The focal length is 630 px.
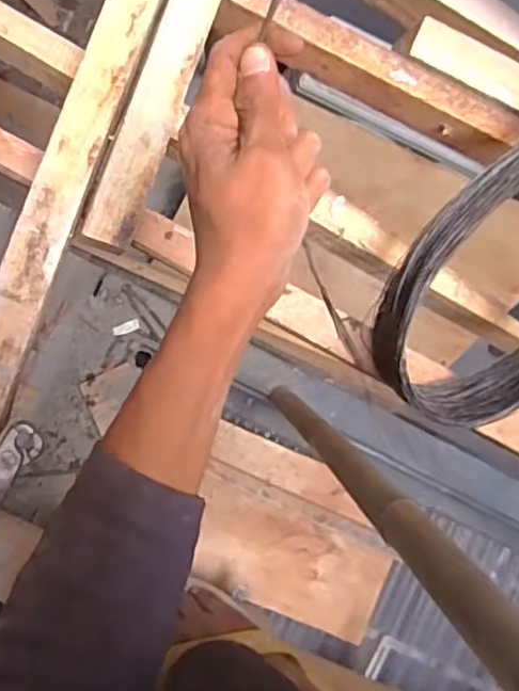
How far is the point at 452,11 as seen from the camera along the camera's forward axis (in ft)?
1.828

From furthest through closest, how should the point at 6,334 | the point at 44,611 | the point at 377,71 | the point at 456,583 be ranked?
the point at 456,583 > the point at 377,71 > the point at 6,334 > the point at 44,611

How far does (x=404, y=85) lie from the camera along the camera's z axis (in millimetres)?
534

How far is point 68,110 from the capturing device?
0.417 meters

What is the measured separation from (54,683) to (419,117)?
1.672 ft

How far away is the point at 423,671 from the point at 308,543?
0.557 metres

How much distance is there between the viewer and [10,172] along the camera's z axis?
46.7cm

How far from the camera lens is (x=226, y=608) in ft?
1.664

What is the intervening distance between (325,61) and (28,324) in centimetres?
33.5

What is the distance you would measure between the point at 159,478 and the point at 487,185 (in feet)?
1.156

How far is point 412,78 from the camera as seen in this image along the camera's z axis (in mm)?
535

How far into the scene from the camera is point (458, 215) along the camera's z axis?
1.612ft

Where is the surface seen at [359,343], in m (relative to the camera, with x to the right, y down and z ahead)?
(0.078, -0.005, 0.543)

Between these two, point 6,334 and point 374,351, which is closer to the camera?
point 6,334

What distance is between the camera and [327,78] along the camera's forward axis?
21.58 inches

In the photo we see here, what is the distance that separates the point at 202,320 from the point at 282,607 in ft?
6.567

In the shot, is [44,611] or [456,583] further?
[456,583]

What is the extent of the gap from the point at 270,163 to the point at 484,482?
194.6 centimetres

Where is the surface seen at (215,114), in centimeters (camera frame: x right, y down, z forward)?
(-2.0, -10.4, 27.2)

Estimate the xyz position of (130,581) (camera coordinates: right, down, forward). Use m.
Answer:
(-0.056, 0.097, 0.271)

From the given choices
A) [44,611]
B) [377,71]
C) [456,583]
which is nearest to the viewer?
[44,611]

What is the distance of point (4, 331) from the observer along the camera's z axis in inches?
16.40

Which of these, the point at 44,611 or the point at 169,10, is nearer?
the point at 44,611
